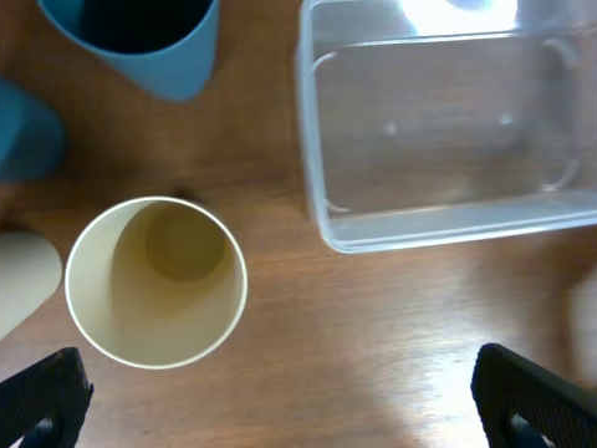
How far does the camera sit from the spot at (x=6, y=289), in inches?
around 10.0 in

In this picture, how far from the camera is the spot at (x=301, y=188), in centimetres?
around 38.0 cm

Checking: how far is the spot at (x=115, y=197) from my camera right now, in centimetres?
around 35.2 cm

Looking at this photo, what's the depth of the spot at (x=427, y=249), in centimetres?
around 41.0 cm

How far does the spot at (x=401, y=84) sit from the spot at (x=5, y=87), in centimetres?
around 31.8 cm

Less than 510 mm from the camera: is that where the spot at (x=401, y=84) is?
yep

